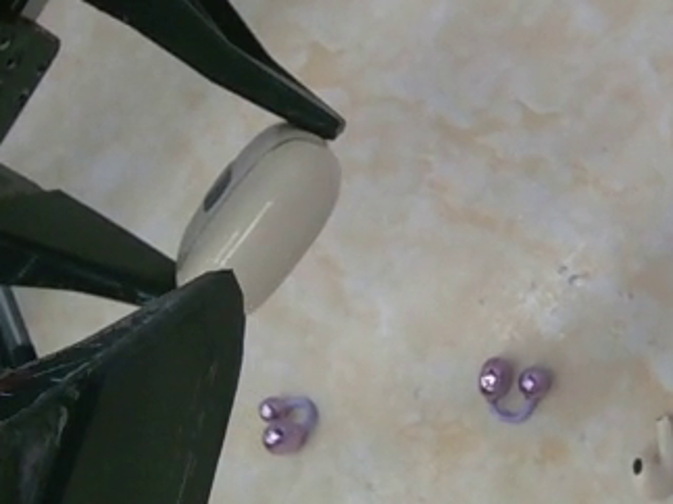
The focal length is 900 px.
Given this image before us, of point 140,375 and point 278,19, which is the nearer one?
point 140,375

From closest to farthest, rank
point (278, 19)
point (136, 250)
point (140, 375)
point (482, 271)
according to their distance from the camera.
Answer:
point (140, 375) → point (136, 250) → point (482, 271) → point (278, 19)

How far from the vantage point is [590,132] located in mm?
401

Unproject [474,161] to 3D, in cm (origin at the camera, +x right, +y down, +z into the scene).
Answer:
(6.8, -4.4, 43.7)

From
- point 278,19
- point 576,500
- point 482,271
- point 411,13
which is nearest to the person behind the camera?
point 576,500

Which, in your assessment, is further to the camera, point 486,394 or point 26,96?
point 486,394

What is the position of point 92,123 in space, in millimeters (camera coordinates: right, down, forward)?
(-157, -86, 633)

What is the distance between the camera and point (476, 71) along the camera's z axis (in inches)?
17.80

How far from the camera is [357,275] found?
45.9 cm

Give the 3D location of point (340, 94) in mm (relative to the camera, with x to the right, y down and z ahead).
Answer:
(4, -87, 504)

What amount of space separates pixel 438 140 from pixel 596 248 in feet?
0.359

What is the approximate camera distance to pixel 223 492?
467 millimetres

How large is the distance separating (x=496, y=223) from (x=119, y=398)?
0.325m

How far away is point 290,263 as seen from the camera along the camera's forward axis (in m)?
0.235

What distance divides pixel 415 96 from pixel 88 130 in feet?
0.845

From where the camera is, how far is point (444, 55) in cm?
46.9

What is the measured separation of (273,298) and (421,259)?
89mm

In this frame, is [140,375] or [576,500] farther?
[576,500]

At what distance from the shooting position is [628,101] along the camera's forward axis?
394 millimetres

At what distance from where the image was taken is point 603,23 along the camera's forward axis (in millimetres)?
414

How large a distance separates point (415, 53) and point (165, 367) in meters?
0.384

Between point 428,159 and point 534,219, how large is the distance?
7.3 centimetres

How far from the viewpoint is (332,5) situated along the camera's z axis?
1.745ft
